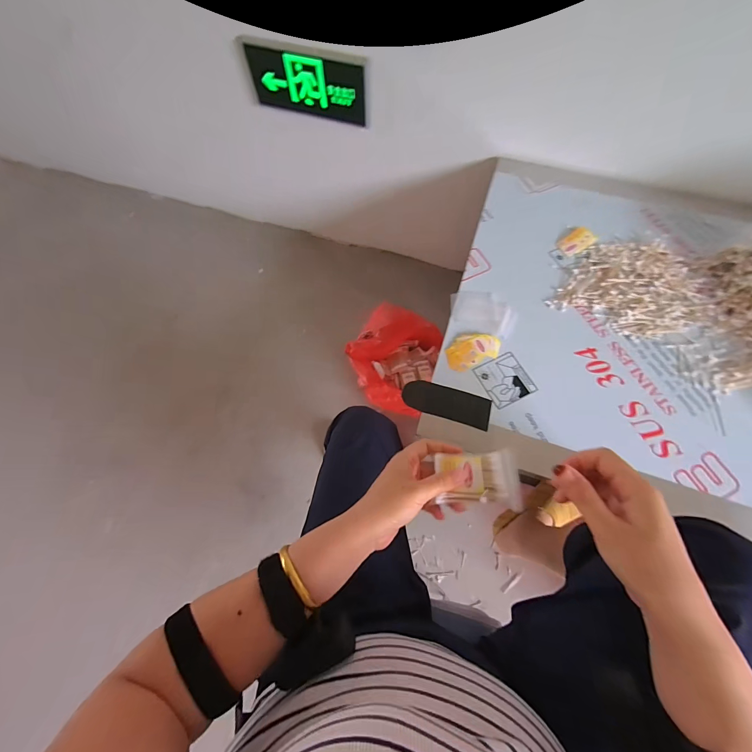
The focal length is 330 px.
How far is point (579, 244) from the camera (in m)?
0.751
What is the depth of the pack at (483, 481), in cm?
35.4
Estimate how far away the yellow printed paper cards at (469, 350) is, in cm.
65.6
